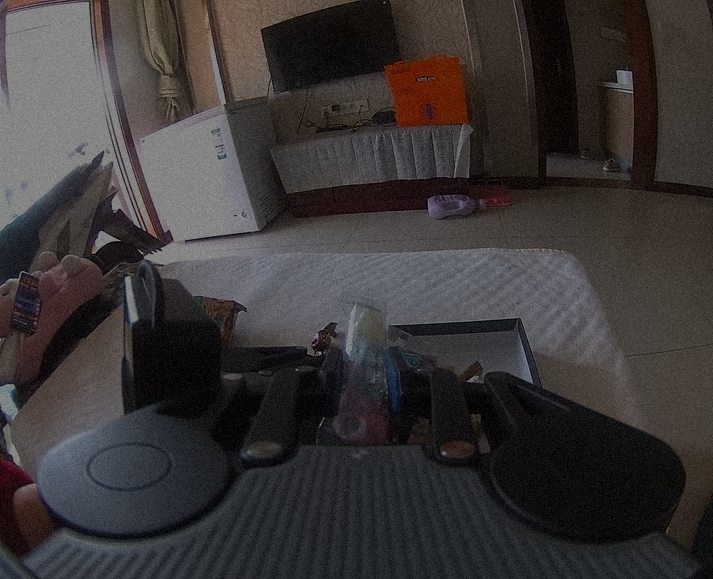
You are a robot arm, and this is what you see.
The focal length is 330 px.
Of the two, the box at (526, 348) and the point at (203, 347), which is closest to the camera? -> The point at (203, 347)
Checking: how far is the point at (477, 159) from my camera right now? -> ~206 cm
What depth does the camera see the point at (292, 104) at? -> ~217 cm
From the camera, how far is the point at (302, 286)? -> ~54 cm
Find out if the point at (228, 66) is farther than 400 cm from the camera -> Nope
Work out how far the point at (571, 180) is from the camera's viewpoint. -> ~209 cm
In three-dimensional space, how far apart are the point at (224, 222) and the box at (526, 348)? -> ~216 cm
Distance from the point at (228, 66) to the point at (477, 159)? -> ~205 cm
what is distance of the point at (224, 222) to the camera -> ~210 cm
